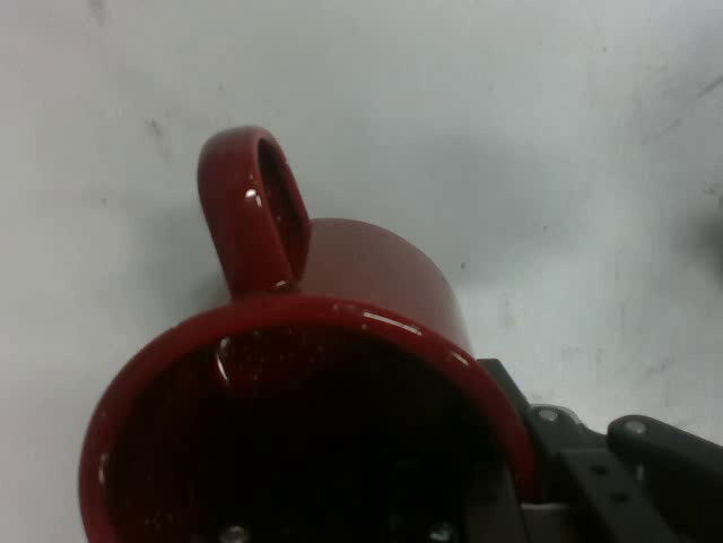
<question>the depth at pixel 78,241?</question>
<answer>253 millimetres</answer>
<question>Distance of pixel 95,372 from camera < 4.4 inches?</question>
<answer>no</answer>
